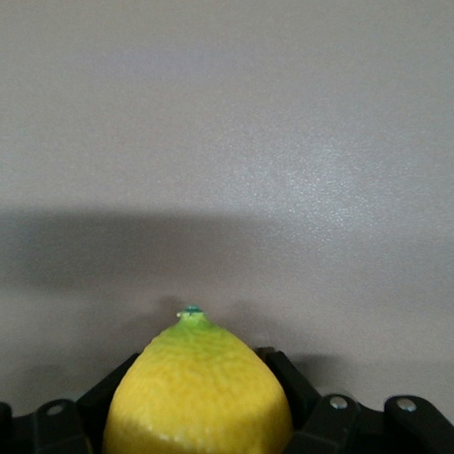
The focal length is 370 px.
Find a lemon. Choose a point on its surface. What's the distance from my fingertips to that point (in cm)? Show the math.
Where the fingertips would meet: pixel (210, 361), depth: about 16.4 cm
Lemon: pixel (199, 392), depth: about 9.9 cm
Forward = object depth - fingertip depth = 9.9 - 16.4 = -6.5 cm
Right of the fingertips: about 0.1 cm
Down from the fingertips: about -1.5 cm
Straight-line distance = sqrt(forward^2 + right^2 + down^2) = sqrt((-6.5)^2 + 0.1^2 + (-1.5)^2) = 6.7 cm
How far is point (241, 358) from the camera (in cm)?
11.4
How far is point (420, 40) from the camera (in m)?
0.15
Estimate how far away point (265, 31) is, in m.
0.14
